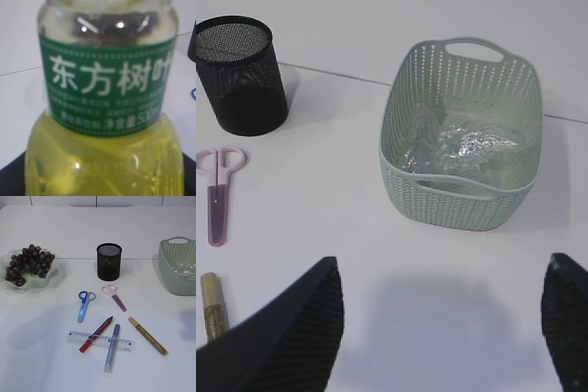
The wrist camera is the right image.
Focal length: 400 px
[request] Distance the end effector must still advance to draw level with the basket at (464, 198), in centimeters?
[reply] approximately 21.9 centimeters
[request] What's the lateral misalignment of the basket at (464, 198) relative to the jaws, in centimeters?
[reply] 2.5 centimeters to the right
